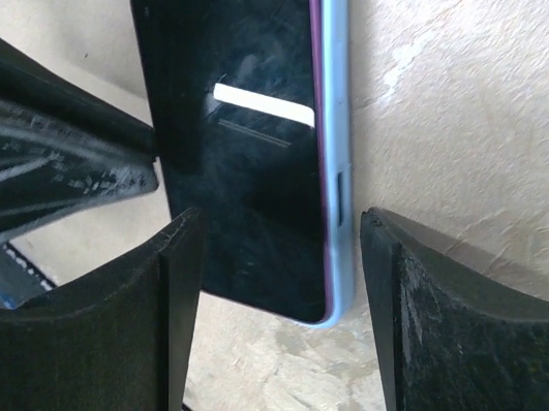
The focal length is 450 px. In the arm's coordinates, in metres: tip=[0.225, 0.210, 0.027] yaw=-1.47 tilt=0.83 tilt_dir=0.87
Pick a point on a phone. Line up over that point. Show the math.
Phone: pixel (253, 152)
Going straight down, the gripper lands at: (291, 211)
Gap right in the picture ≈ -0.014 m
Gap up in the picture ≈ 0.020 m
Picture right, in the arm's axes = (cos(yaw), sin(yaw)) = (cos(-1.47), sin(-1.47)) = (0.101, -0.995)
Picture up, in the arm's axes = (-sin(yaw), cos(yaw)) = (0.995, 0.101)
Move = gap right · picture right + gap up · picture up = -0.014 · (0.101, -0.995) + 0.020 · (0.995, 0.101) = (0.018, 0.016) m
Goal = tip + move = (0.225, 0.210) + (0.018, 0.016) = (0.243, 0.226) m
Length of the move = √(0.018² + 0.016²) = 0.024 m
Already lined up (within 0.02 m)? 0.024 ≥ 0.02, so no
